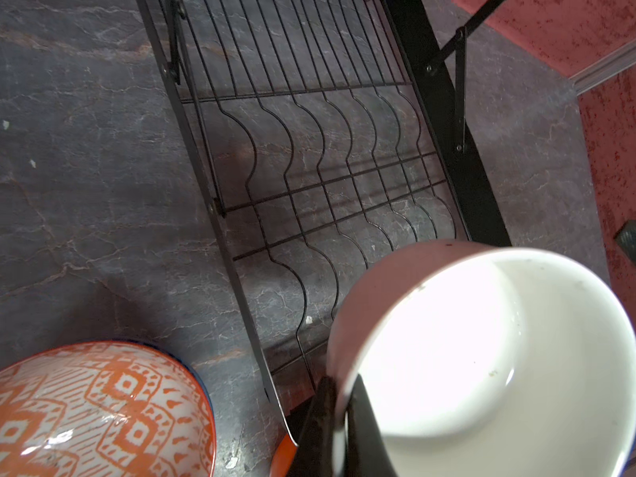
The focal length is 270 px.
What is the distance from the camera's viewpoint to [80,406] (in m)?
0.17

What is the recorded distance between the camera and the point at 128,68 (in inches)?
9.43

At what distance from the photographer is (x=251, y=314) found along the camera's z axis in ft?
0.79

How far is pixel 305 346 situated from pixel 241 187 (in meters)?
0.15

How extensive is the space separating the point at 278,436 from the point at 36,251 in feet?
0.71

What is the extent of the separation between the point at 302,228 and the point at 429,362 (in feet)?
0.56

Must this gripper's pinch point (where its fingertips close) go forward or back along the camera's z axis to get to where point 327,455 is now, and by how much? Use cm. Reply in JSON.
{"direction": "back", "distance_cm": 3.1}

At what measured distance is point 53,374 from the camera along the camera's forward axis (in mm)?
155

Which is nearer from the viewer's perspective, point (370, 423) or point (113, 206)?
point (370, 423)

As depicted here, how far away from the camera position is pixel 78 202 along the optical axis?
0.21 metres

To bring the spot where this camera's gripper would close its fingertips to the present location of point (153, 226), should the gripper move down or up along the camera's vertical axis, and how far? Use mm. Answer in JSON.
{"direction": "up", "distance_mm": 59}

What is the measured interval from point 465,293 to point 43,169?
285mm

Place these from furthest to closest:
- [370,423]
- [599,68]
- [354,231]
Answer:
[599,68]
[354,231]
[370,423]

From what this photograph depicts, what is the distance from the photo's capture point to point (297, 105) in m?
0.29

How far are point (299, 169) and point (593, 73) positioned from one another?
78.7 cm

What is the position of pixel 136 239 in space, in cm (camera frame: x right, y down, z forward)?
(-14.0, 0.0, 22.0)

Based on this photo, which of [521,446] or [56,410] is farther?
[56,410]

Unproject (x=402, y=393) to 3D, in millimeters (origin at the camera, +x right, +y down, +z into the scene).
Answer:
(39, 66, 120)

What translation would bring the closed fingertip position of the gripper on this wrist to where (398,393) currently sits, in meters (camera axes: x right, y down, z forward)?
(0.030, 0.016, 0.025)

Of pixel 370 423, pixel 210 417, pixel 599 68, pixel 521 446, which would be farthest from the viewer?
pixel 599 68

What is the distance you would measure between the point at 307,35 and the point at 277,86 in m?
0.08

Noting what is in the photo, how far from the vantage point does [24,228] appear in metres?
0.20

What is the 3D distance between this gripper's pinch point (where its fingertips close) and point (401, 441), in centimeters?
5.3

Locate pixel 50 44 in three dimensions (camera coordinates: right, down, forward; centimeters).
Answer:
(-20.4, -14.0, 22.3)

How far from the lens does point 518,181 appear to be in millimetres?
429

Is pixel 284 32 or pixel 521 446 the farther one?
pixel 284 32

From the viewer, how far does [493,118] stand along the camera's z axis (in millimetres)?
431
